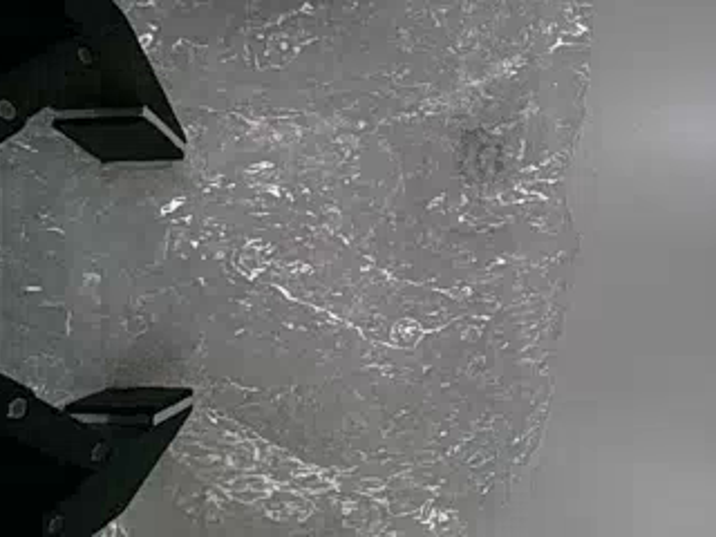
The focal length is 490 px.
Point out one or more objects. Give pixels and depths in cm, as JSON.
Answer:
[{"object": "bubble wrap", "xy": [403, 267], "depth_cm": 17.5}]

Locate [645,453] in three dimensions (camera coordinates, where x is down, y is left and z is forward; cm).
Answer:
(9.2, -14.3, 22.8)

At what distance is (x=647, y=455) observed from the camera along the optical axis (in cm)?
22.8

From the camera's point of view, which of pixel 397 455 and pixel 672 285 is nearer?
pixel 397 455

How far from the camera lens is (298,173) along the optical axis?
166mm

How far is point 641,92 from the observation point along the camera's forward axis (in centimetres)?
21.3

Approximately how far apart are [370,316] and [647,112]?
165 millimetres

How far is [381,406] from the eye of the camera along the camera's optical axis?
17.9cm

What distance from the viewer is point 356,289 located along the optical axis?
0.564 feet

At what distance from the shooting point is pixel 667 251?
224 millimetres

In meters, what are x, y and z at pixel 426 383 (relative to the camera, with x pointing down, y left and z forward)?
(0.044, -0.026, 0.182)

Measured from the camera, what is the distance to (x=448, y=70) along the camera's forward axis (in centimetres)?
17.1

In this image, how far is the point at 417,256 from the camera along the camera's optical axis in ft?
0.575

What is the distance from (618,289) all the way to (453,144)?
0.110 meters

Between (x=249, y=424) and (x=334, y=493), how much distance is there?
1.65 inches

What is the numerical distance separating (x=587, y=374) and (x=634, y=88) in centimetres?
13.4

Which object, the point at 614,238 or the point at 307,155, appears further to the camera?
the point at 614,238
